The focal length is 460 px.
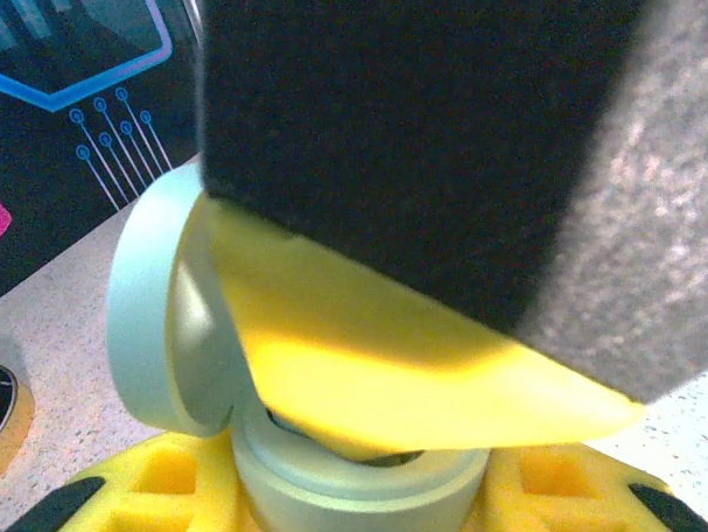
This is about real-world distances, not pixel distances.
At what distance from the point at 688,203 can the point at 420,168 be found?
0.016 meters

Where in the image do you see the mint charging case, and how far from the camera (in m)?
(357, 489), 0.053 m

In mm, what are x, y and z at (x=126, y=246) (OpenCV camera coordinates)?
(-26, -2, 52)

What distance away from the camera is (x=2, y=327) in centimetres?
44.4

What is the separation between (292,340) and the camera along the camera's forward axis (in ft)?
0.118

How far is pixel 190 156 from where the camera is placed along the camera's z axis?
0.717m

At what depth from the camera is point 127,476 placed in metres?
0.061

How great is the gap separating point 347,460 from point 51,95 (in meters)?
0.626

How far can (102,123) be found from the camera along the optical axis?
583mm

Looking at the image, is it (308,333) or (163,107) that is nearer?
(308,333)

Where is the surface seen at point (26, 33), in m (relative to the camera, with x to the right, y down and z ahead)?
(-0.361, -0.256, 0.498)

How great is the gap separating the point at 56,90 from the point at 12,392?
0.371 metres

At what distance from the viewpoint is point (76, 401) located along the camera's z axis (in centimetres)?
34.1

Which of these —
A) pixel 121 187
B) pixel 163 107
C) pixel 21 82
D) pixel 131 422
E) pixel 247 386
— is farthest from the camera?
pixel 163 107

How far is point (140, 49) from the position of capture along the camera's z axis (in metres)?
0.620

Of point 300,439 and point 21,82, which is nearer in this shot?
point 300,439

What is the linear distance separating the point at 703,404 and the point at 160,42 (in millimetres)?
733

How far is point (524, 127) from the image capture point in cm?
2.6
